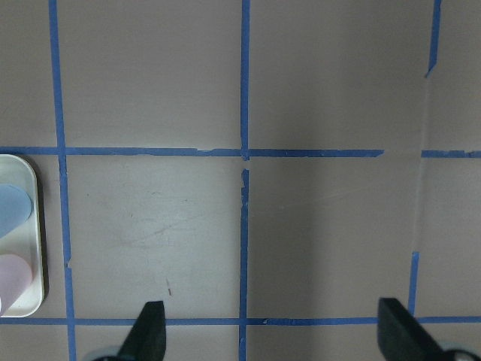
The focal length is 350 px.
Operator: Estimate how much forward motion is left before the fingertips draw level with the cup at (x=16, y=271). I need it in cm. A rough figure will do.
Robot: I'd say 28 centimeters.
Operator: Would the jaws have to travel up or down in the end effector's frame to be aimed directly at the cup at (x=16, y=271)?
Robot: Move down.
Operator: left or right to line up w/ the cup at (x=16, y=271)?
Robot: I'd say left.
